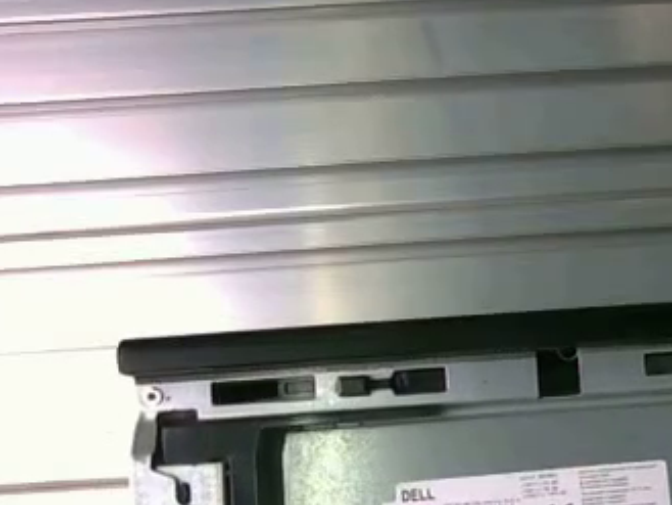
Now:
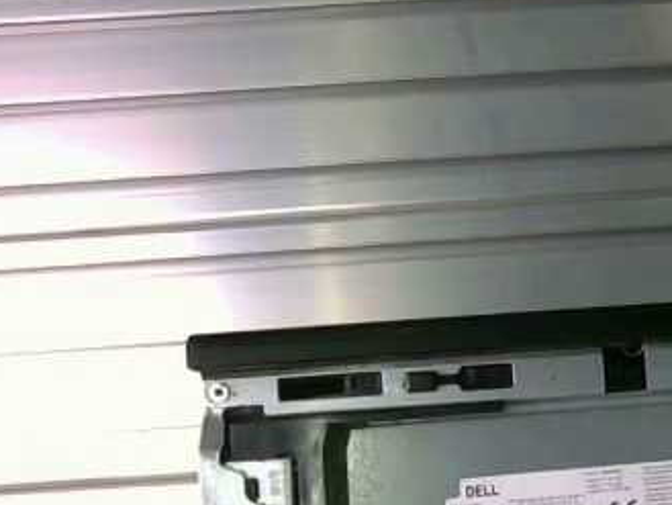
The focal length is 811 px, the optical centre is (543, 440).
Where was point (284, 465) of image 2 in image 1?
[217, 469]
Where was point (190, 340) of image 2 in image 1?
[122, 344]
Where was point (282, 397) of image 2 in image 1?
[216, 401]
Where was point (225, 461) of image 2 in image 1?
[157, 465]
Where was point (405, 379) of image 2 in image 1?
[338, 383]
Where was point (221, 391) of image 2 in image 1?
[154, 395]
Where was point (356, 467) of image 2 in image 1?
[292, 471]
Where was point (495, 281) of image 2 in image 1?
[458, 283]
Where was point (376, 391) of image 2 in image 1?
[310, 395]
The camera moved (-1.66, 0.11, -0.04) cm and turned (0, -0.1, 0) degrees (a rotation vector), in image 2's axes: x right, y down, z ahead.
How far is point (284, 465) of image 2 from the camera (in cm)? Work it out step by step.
In image 1: (217, 469)
Lens distortion: small
Corrected for the turn = (217, 469) rotated by (0, 0.1, 0) degrees = (219, 469)
Disparity in x = 219 - 284 = -65 px
Pixels from centre = 219 - 543 = -324 px
Depth = (focal length × move right - pixels from centre × move ahead) / disparity = (811 × (-1.66) - (-324) × (-0.04)) / (-65) = (-1346.26 - 12.96) / (-65) = -1359.22 / (-65) = 20.9 cm
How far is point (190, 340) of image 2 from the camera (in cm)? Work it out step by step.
In image 1: (122, 344)
Lens distortion: small
Corrected for the turn = (122, 344) rotated by (0, 0.1, 0) degrees = (124, 344)
Disparity in x = 124 - 190 = -66 px
Pixels from centre = 124 - 543 = -419 px
Depth = (focal length × move right - pixels from centre × move ahead) / disparity = (811 × (-1.66) - (-419) × (-0.04)) / (-66) = (-1346.26 - 16.76) / (-66) = -1363.02 / (-66) = 20.7 cm
